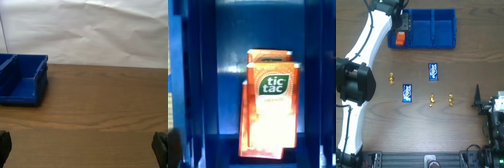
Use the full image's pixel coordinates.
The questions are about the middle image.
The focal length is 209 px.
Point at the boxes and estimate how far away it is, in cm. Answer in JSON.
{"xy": [266, 146], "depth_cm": 15.9}
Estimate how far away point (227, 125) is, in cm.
19.5
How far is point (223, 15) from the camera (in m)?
0.19
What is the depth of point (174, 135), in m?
0.09
